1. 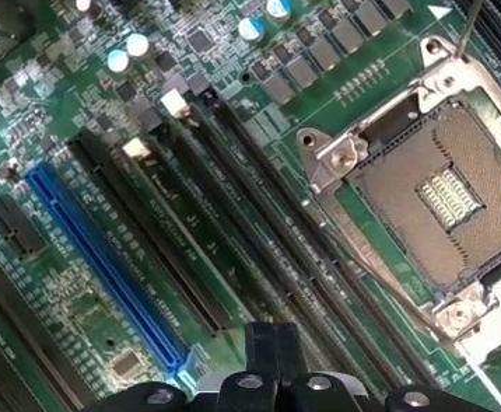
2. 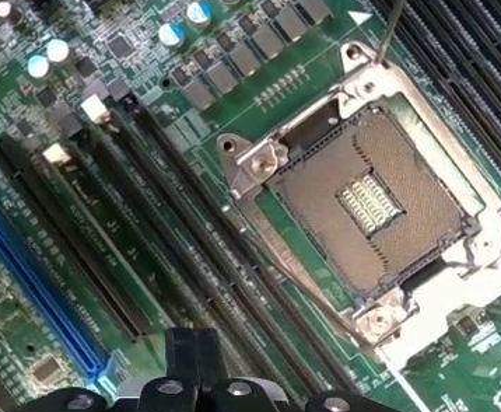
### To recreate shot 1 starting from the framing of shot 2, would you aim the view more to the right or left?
left

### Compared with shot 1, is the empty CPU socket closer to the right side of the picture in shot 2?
no

